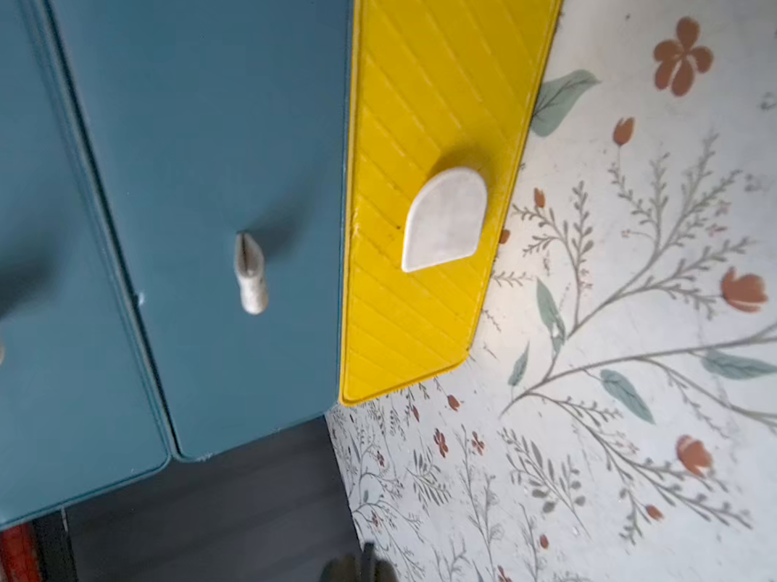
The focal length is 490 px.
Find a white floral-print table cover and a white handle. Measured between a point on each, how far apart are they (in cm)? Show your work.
White floral-print table cover: pixel (720, 518), depth ≈ 14.7 cm
White handle: pixel (251, 279), depth ≈ 14.3 cm
Gap across the image ≈ 15.6 cm
Depth gap = 14.7 - 14.3 = 0.4 cm
Total distance = √(gap across the image² + depth gap²) = √(15.6² + 0.4²) = 15.6 cm
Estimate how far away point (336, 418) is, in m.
0.535
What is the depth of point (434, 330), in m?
0.224
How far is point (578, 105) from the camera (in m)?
0.161
